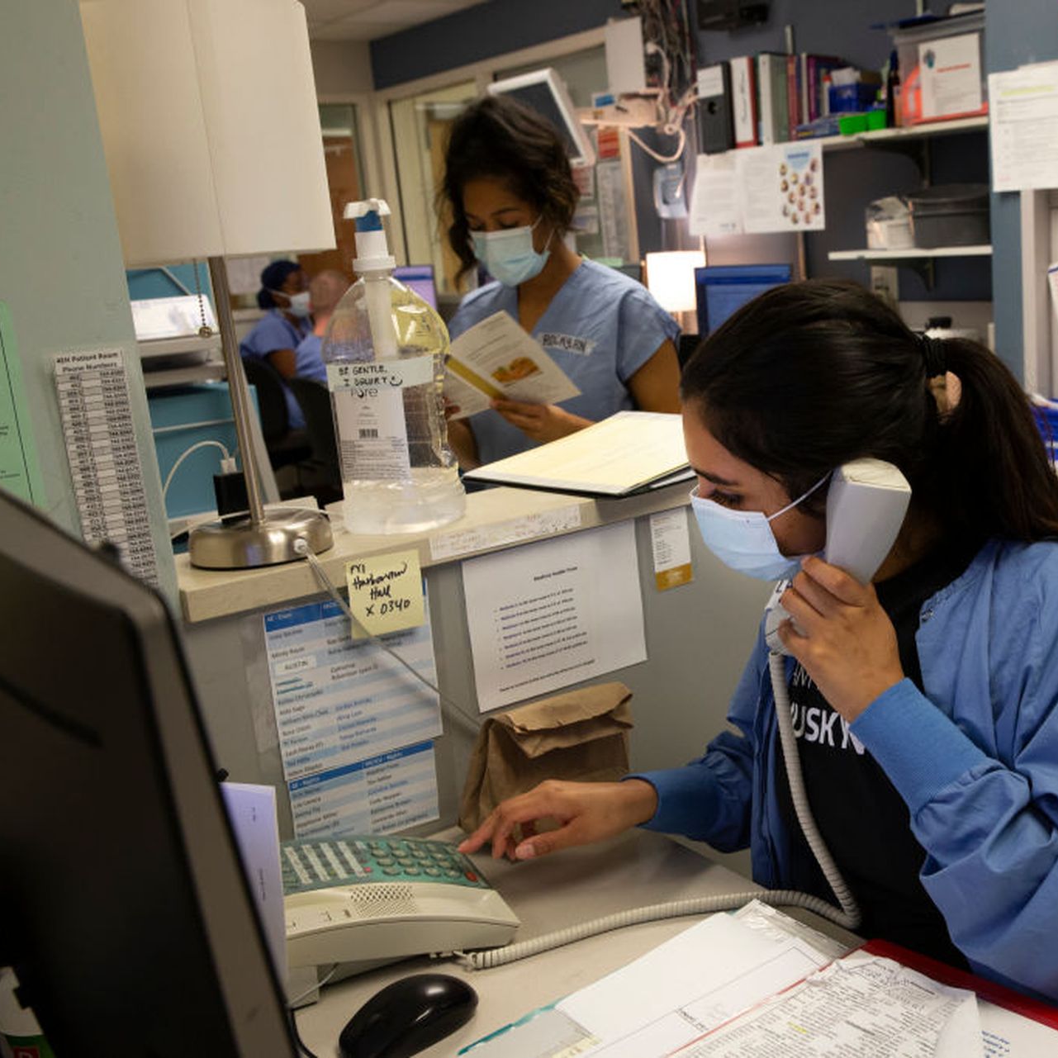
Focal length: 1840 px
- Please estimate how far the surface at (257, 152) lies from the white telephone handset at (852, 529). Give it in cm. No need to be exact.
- 60 centimeters
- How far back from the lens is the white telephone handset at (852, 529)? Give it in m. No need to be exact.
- 1.47 meters
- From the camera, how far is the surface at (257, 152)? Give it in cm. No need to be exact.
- 155 centimeters
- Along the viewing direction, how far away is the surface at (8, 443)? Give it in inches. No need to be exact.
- 58 inches
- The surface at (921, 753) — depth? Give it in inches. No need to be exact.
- 55 inches
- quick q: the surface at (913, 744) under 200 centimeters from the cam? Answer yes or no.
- yes
